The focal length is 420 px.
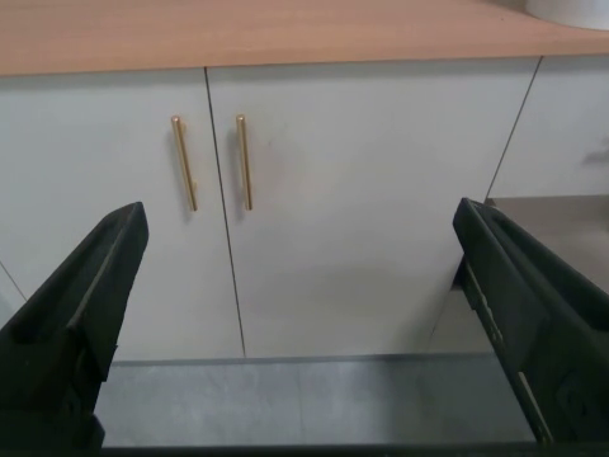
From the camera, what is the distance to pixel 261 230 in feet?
2.105

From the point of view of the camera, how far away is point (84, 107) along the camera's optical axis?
18.89 inches

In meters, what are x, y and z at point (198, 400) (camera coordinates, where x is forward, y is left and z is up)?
(0.914, 0.242, -0.391)

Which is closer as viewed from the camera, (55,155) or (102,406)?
(55,155)

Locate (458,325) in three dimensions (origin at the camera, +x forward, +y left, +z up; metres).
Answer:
(0.879, -0.319, -0.202)

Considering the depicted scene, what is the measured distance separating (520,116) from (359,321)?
1.540ft

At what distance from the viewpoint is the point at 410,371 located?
0.995m

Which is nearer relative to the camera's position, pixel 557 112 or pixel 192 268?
pixel 557 112

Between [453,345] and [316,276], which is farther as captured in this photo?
[453,345]

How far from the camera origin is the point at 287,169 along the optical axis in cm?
57.0

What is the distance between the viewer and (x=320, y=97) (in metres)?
0.501

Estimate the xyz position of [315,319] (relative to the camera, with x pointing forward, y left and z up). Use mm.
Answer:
(816, -20, -179)

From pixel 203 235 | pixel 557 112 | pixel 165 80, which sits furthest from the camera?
pixel 203 235

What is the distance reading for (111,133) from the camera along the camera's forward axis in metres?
0.507

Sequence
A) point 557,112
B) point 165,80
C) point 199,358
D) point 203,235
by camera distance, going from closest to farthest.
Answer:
point 165,80
point 557,112
point 203,235
point 199,358

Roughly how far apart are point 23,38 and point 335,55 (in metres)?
0.381

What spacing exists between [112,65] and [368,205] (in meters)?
0.388

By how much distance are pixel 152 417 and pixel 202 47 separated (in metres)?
0.789

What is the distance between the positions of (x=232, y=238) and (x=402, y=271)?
305 millimetres

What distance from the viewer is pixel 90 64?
1.440 feet

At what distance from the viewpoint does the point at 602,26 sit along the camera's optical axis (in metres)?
0.510

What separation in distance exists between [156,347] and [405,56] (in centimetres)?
71.1

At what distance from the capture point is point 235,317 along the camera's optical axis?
0.788 metres
